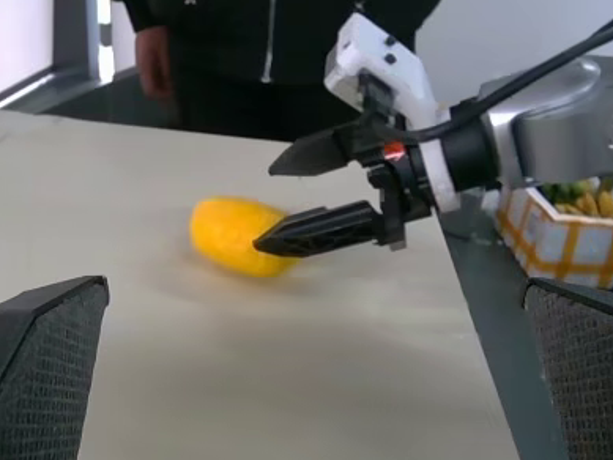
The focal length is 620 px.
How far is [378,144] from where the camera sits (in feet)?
1.198

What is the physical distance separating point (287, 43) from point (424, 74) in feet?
1.817

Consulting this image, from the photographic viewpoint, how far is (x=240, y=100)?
35.95 inches

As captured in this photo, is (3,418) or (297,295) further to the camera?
(297,295)

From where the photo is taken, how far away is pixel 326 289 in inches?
16.06

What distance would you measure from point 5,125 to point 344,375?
1.685 ft

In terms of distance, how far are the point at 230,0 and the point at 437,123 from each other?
608mm

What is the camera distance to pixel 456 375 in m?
0.345

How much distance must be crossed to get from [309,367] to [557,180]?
165 millimetres

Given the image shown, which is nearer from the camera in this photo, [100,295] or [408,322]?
[100,295]

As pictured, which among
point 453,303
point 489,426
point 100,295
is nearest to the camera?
point 100,295

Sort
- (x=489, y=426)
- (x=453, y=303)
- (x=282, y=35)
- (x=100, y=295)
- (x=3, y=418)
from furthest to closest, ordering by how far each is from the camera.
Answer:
(x=282, y=35) > (x=453, y=303) > (x=489, y=426) > (x=100, y=295) > (x=3, y=418)

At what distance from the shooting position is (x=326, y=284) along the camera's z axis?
41.2 centimetres

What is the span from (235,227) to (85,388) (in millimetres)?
304

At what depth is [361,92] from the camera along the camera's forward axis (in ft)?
1.188

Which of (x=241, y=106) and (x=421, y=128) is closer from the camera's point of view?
(x=421, y=128)

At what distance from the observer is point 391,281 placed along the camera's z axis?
16.82 inches

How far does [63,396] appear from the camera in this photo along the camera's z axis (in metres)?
0.079

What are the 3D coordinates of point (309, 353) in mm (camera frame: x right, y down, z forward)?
(1, 69, 345)

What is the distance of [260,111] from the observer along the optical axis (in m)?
0.920

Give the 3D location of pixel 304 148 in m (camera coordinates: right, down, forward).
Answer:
(-0.002, -0.054, 0.417)

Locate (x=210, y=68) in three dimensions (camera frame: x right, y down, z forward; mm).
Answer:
(-140, -233, 900)

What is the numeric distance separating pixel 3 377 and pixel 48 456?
0.016m
